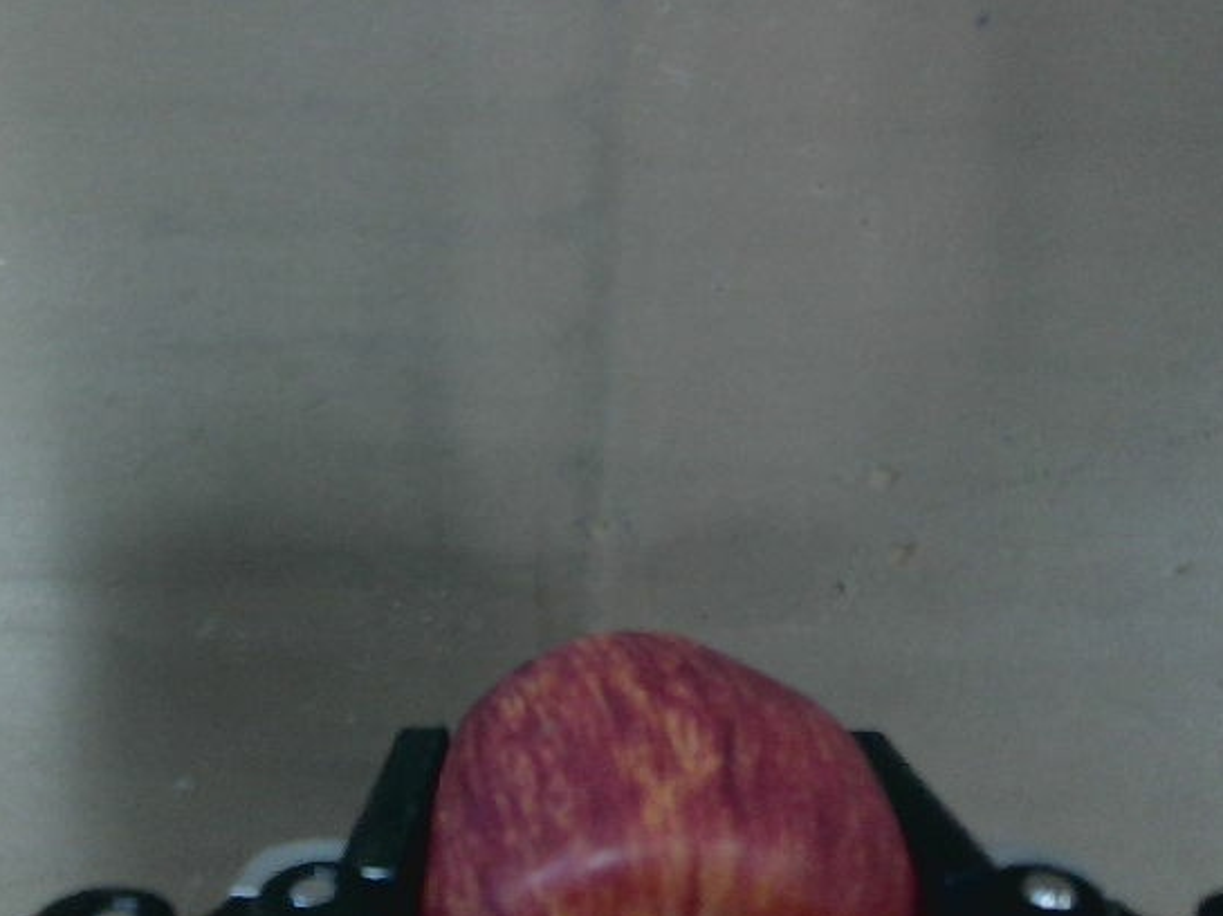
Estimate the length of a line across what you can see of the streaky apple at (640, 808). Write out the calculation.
True size ~ 5.1 cm
Opposite edges: (434, 808), (889, 808)
Size in pixels = 889 - 434 = 455 px
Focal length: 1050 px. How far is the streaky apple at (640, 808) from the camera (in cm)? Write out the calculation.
Depth = focal length * true size / size in pixels = 1050 * 5.1 / 455 = 11.8 cm
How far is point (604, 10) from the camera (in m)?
0.18
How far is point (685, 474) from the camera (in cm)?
19.1
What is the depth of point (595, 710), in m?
0.12
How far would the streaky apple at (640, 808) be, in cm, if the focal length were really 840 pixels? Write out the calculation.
Depth = focal length * true size / size in pixels = 840 * 5.1 / 455 = 9.4 cm
